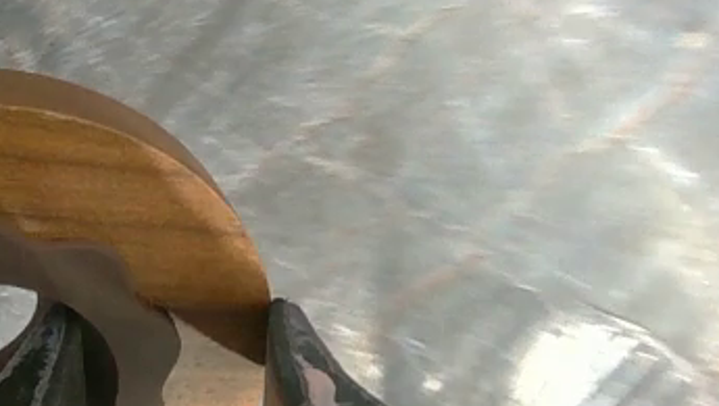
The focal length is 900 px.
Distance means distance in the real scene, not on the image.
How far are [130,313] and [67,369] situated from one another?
2.1 cm

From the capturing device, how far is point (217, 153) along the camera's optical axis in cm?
19.9

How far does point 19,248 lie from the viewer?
11.5 centimetres

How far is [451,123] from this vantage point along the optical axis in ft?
0.694

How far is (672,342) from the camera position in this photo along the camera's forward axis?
0.868 ft

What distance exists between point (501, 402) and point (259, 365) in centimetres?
13.0

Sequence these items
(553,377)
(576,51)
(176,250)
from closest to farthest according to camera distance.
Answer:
(176,250) → (576,51) → (553,377)

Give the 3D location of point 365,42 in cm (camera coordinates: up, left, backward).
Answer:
(3.4, 0.0, -19.6)

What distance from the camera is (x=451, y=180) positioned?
0.219 m

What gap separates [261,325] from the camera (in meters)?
0.141

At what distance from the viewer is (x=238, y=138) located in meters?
0.199

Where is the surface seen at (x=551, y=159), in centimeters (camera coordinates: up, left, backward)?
(1.0, -4.3, -22.4)

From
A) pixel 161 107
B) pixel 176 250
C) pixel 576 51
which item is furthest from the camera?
pixel 576 51

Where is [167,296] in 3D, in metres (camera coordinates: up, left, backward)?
(-0.014, 0.029, -0.131)

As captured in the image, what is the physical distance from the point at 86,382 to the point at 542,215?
14.6 centimetres

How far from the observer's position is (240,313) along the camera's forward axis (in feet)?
0.454

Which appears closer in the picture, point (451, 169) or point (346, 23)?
point (346, 23)

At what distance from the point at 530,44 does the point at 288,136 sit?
5.6cm

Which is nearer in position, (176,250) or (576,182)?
(176,250)

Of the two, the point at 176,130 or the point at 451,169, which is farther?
the point at 451,169

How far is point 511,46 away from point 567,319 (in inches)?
3.20

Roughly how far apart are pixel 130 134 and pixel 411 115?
0.101 m

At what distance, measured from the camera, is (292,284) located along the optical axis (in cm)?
22.2
